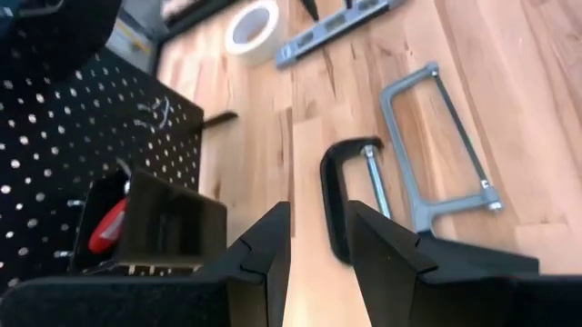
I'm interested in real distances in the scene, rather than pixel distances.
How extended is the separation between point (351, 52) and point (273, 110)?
0.478 feet

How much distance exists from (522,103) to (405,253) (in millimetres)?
326

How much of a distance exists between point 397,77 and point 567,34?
17.0cm

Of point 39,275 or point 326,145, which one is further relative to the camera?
point 326,145

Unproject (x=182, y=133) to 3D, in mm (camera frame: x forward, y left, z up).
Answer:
(459, 173, 52)

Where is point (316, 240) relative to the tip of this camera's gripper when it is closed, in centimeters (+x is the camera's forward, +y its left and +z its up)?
(24.3, -1.8, -7.0)

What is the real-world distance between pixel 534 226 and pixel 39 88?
0.501m

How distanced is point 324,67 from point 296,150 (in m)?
0.138

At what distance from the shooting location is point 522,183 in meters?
0.275

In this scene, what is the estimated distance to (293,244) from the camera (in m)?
0.366

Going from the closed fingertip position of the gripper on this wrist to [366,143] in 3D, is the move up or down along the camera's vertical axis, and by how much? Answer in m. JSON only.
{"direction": "up", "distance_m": 0.045}

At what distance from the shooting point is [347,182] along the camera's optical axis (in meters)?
0.361

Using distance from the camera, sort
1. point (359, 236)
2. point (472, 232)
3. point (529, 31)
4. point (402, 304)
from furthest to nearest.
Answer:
point (529, 31), point (472, 232), point (359, 236), point (402, 304)

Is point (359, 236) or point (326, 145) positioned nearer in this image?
point (359, 236)

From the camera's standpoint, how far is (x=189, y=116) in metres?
0.483

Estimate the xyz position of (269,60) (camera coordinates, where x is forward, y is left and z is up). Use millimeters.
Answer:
(515, 41, 185)

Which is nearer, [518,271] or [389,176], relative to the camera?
[518,271]

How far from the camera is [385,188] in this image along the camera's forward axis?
1.060 feet

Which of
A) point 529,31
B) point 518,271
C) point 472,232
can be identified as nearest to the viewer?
point 518,271

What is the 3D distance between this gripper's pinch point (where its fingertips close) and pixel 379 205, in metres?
0.224

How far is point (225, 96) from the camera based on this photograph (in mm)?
537

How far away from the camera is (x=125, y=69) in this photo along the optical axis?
400mm

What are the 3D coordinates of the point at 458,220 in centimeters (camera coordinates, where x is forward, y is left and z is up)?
(28.9, -16.4, -5.3)

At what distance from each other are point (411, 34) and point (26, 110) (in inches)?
17.89

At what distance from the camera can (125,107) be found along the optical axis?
385mm

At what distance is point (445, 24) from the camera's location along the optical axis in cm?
37.6

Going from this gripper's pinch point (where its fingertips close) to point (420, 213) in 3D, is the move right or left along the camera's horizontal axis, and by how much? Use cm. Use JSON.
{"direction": "right", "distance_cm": 12.0}
